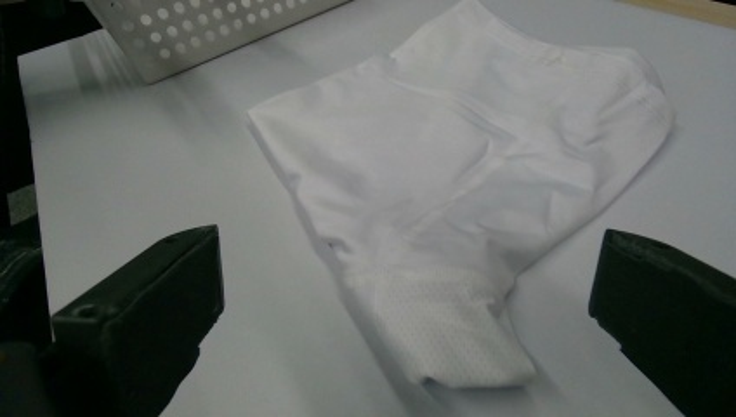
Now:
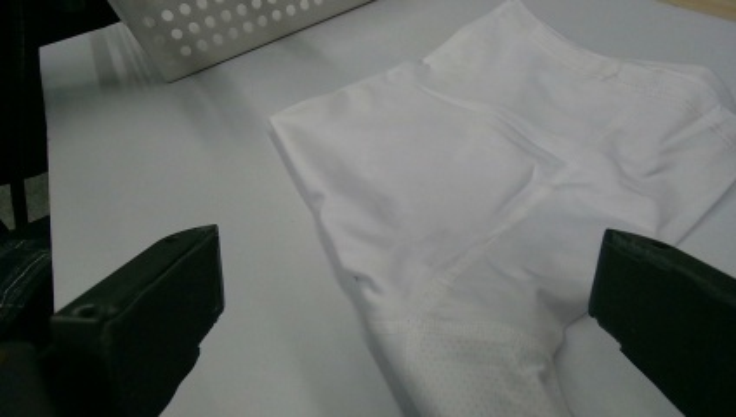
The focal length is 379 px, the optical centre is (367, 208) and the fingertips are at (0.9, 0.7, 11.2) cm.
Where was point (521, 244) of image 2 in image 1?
[476, 205]
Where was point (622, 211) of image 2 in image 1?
[565, 175]
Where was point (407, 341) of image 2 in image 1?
[375, 290]
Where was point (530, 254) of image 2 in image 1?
[483, 213]
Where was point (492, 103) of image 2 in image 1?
[452, 89]
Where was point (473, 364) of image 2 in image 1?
[432, 302]
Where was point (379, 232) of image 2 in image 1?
[351, 203]
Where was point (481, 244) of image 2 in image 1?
[441, 207]
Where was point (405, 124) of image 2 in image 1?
[373, 111]
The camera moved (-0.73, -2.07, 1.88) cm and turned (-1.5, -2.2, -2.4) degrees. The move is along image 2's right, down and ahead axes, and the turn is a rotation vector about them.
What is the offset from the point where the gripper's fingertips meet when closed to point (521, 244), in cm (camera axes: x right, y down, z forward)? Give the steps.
Match in image 1: (476, 205)
Lens distortion: small
Without the rotation = (476, 205) rotated by (1.5, 2.2, 2.4) degrees = (492, 200)
Parallax in y = 200 - 244 = -44 px
Pixels from centre = 200 - 208 = -8 px
Depth = (focal length * move down - pixels from centre * move ahead) / parallax = (379 * (-2.07) - (-8) * 1.88) / (-44) = (-784.53 - (-15.04)) / (-44) = -769.49 / (-44) = 17.5 cm
Right of the camera = (x - centre x) * depth / focal length = (521 - 367) * 17.5 / 379 = 7.1 cm
Down from the camera = (y - centre y) * depth / focal length = (244 - 208) * 17.5 / 379 = 1.7 cm
Offset = (right, down, depth) - fingertips = (7.1, 1.7, 17.5) - (0.9, 0.7, 11.2) = (6.2, 1.0, 6.3) cm
Between the fingers? no
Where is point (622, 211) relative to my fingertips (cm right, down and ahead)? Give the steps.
Match in image 1: (565, 175)
Lens distortion: small
Without the rotation = (565, 175) rotated by (1.5, 2.2, 2.4) degrees = (586, 173)
Parallax in y = 173 - 211 = -38 px
Pixels from centre = 173 - 208 = -35 px
Depth = (focal length * move down - pixels from centre * move ahead) / parallax = (379 * (-2.07) - (-35) * 1.88) / (-38) = (-784.53 - (-65.8)) / (-38) = -718.73 / (-38) = 18.9 cm
Right of the camera: about 12.9 cm
Down from the camera: about 0.1 cm
Offset = (right, down, depth) - fingertips = (12.9, 0.1, 18.9) - (0.9, 0.7, 11.2) = (12.0, -0.6, 7.7) cm
Between the fingers? no
